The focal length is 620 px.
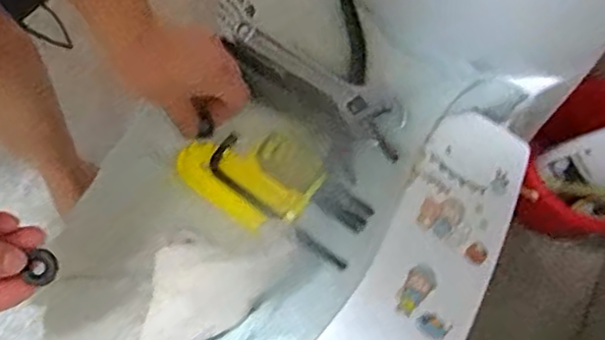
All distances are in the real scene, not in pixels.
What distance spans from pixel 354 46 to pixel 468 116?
123 mm

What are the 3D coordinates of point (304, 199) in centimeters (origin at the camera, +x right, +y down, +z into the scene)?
(0.2, 2.6, 53.4)

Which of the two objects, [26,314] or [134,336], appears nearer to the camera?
[134,336]

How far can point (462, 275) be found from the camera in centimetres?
52.6

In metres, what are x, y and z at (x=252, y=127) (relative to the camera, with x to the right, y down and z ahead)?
(-0.044, -0.038, 0.551)

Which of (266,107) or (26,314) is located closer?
(266,107)

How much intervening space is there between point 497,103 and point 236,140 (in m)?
0.243

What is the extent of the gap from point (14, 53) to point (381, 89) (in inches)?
15.02

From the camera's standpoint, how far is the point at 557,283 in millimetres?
928

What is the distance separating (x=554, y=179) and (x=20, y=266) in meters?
0.768

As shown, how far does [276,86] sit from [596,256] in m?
0.615

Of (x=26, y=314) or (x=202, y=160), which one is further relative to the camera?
(x=26, y=314)

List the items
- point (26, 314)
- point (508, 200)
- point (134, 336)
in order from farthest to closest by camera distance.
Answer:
point (26, 314)
point (508, 200)
point (134, 336)

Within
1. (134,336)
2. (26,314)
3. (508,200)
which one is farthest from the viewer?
(26,314)

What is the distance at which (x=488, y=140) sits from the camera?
564 mm

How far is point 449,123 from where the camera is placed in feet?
1.862

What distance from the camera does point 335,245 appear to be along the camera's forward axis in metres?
0.526

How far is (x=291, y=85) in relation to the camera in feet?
1.841

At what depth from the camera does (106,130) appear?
1.026 metres

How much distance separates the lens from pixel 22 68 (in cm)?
65.1

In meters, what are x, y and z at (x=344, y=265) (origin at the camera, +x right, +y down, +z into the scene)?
(0.035, 0.081, 0.524)

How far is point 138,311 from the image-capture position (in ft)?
1.662

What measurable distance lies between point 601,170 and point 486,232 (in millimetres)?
410
